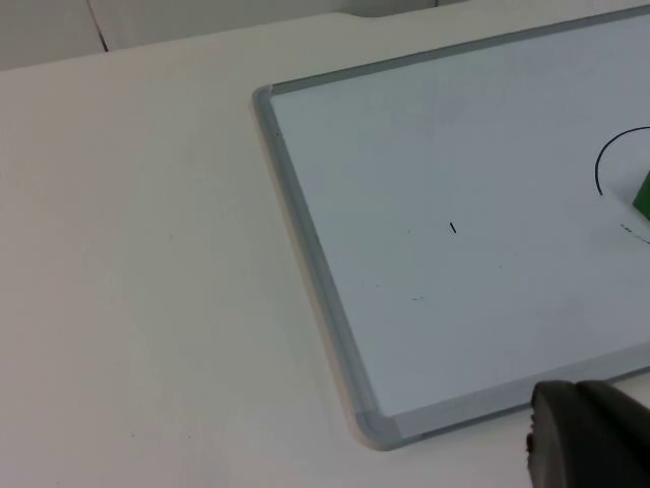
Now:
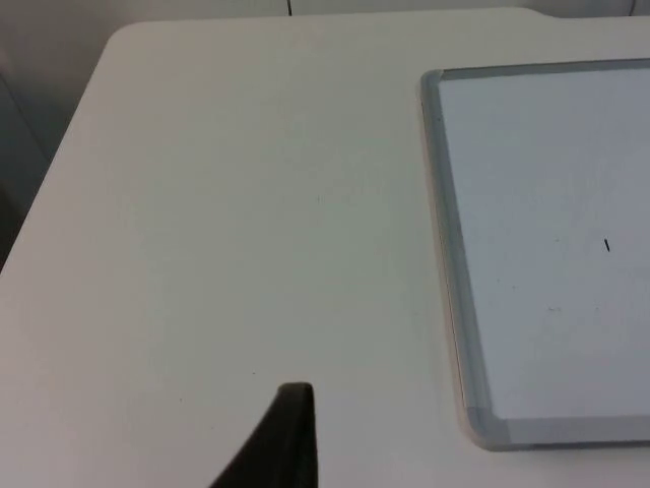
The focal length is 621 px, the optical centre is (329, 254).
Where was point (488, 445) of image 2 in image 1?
[380, 447]
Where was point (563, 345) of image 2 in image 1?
[431, 331]
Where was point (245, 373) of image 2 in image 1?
[123, 437]
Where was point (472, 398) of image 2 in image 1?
[358, 403]
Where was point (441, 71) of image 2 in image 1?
[270, 87]
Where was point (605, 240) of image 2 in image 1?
[451, 223]
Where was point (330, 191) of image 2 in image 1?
[181, 226]
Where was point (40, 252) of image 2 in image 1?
out of view
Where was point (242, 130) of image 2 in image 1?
[74, 179]
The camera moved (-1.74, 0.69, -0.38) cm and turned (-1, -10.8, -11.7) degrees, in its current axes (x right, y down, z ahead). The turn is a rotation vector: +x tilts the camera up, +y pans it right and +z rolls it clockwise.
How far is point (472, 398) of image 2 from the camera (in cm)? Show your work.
Same point in image 1: (358, 403)
Lens distortion: small
With the camera's turn undone = (358, 403) rotated by (1, 10.8, 11.7) degrees = (446, 410)
Parallax in x = 446 - 472 = -26 px
Pixels from centre = 446 - 329 = 117 px
Depth = (focal length · move right - pixels from centre · move ahead) / parallax = (621 · (-1.74) - 117 · (-0.38)) / (-26) = (-1080.54 - (-44.46)) / (-26) = -1036.08 / (-26) = 39.8 cm
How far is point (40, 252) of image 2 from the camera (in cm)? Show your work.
Same point in image 1: out of view, so can't triangulate
Depth ≈ 51.3 cm
